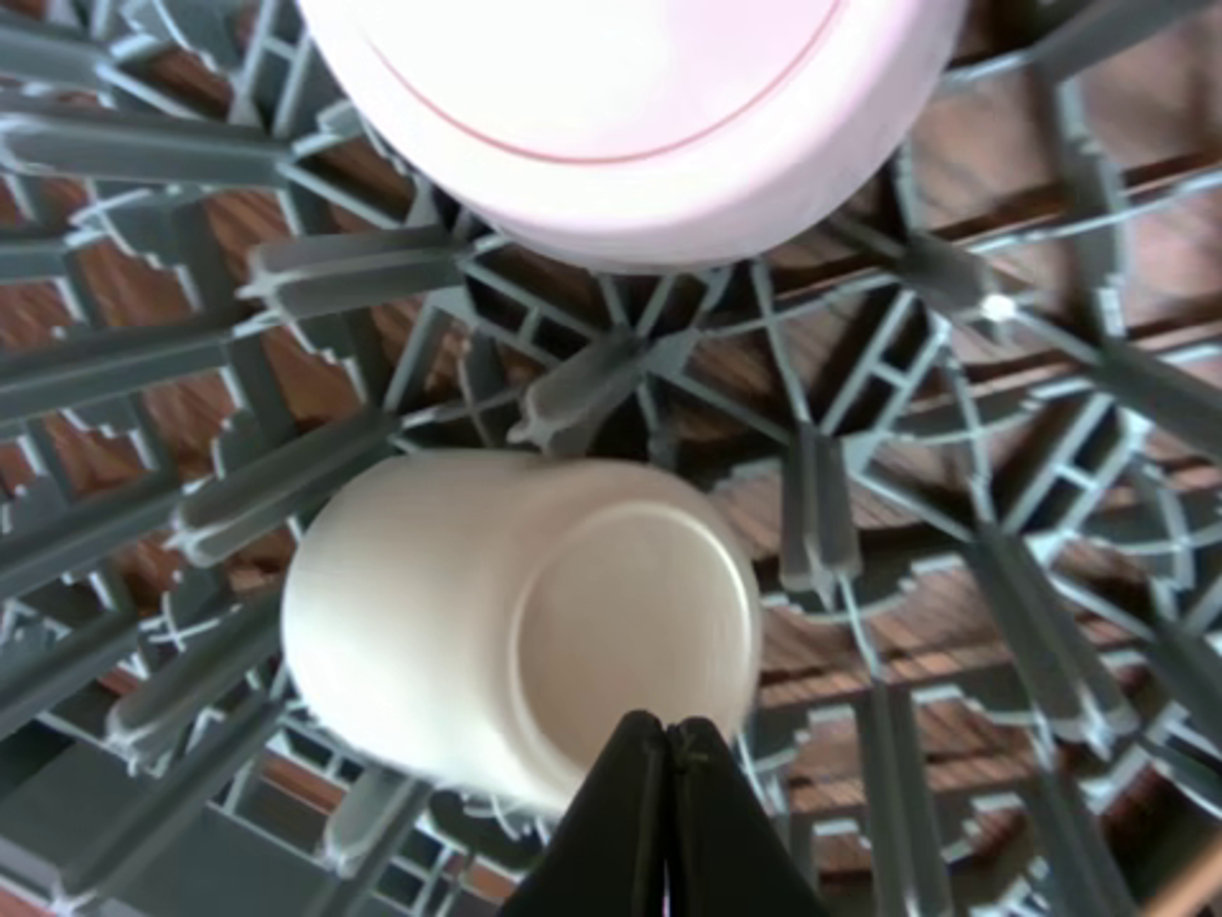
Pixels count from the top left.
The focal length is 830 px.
### What does the small white cup measure across?
A: 6 centimeters
B: 9 centimeters
A: 6 centimeters

### Could you estimate how far the small white cup is from the camera?
A: 10 centimeters
B: 14 centimeters
C: 21 centimeters
B: 14 centimeters

### What's the end-to-end length of the small white cup?
A: 10 centimeters
B: 19 centimeters
C: 5 centimeters
A: 10 centimeters

### dist the small white cup located at x=520, y=635 to the pale pink bowl located at x=627, y=103?
A: 4 centimeters
B: 17 centimeters
C: 9 centimeters
C: 9 centimeters

### distance from camera to the pale pink bowl?
A: 20 centimeters
B: 12 centimeters
B: 12 centimeters

